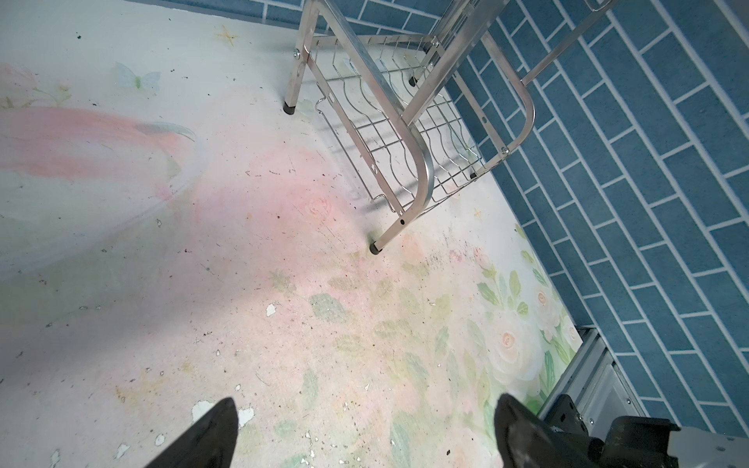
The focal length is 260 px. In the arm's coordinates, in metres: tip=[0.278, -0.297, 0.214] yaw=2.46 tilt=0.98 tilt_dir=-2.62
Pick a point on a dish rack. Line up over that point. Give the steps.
Dish rack: at (422, 170)
Going straight down, the gripper lands at: (268, 385)
Gap right in the picture ~ 0.091 m
Gap up in the picture ~ 0.174 m
Picture right, in the arm's axes = (cos(yaw), sin(yaw)) = (cos(2.46), sin(2.46)) = (-0.777, 0.630)
Picture up, in the arm's axes = (-sin(yaw), cos(yaw)) = (-0.630, -0.777)
Move = gap right * picture right + gap up * picture up = 0.091 * (-0.777, 0.630) + 0.174 * (-0.630, -0.777) = (-0.180, -0.078) m
Target = tip + move = (0.278, -0.297) + (-0.180, -0.078) = (0.098, -0.375) m
Length of the move = sqrt((-0.180)**2 + (-0.078)**2) = 0.196 m
Lined up to begin with (within 0.02 m)? 0.196 >= 0.02, so no
